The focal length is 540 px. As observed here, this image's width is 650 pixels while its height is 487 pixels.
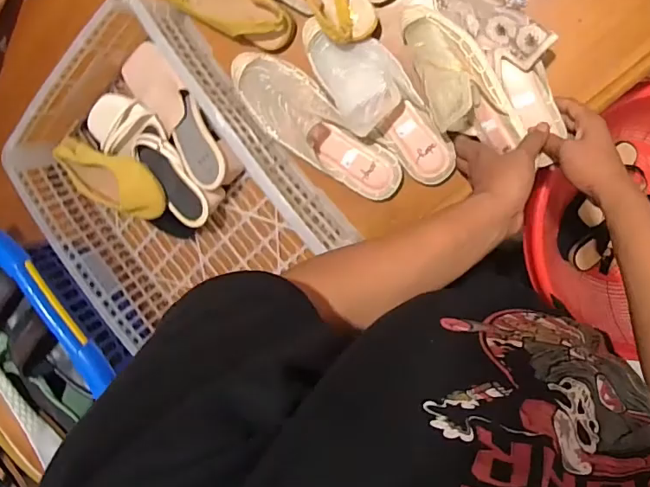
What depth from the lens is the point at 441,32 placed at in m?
0.553

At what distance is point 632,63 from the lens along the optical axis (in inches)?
22.29

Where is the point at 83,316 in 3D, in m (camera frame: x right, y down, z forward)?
(-0.358, 0.112, 0.715)

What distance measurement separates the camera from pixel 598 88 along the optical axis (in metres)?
0.582

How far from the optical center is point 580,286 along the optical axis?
0.869 meters

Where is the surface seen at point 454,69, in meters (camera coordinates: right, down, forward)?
(0.135, -0.188, 0.542)

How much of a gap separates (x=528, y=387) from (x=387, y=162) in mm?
405

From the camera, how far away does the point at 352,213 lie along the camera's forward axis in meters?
0.711

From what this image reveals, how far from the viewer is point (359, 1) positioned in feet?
1.936

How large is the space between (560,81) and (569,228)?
15.19 inches

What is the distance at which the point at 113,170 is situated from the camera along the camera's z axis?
0.690 metres

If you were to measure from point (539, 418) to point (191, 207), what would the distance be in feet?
1.702

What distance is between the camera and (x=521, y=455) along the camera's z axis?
239 millimetres

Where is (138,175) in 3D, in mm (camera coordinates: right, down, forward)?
(-255, -79, 681)

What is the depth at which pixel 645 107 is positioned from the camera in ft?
2.690
